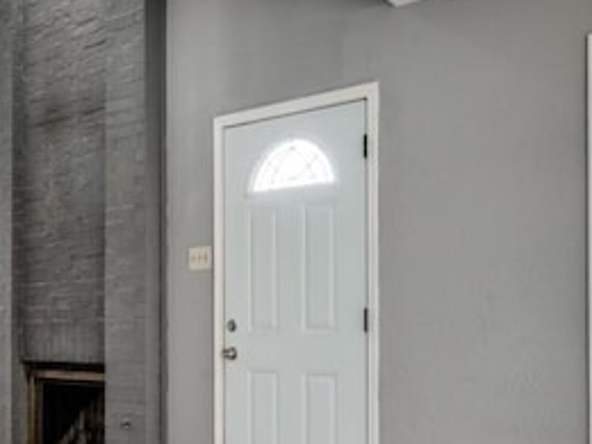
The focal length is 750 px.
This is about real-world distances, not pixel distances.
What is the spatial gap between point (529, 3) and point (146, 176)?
2.16m

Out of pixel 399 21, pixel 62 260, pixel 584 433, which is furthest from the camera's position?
pixel 62 260

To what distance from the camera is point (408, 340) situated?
3.64m

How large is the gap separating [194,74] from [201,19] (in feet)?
1.03

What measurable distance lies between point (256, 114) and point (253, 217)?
558 millimetres

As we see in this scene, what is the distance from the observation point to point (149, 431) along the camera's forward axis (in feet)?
13.9

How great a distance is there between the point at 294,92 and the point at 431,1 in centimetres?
79

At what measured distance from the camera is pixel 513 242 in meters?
3.47

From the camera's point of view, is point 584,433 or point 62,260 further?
point 62,260

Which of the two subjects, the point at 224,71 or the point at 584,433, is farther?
the point at 224,71

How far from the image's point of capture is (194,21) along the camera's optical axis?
15.1 feet

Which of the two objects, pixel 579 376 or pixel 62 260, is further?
pixel 62 260

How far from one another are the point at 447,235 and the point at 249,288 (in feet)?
3.70

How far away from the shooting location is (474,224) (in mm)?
3570

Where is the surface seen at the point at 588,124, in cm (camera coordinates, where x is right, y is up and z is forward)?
(116, 37, 337)

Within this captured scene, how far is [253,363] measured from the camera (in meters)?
4.09

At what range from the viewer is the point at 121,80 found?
462cm

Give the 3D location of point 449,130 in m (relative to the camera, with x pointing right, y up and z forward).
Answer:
(0.68, 0.40, 3.69)

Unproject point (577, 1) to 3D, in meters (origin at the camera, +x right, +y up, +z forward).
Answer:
(1.13, 0.88, 3.49)

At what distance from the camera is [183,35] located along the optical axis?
464 cm

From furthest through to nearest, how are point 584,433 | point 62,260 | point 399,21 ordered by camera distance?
point 62,260, point 399,21, point 584,433

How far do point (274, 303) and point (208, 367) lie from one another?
0.58 m

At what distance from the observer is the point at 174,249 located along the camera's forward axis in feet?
14.7
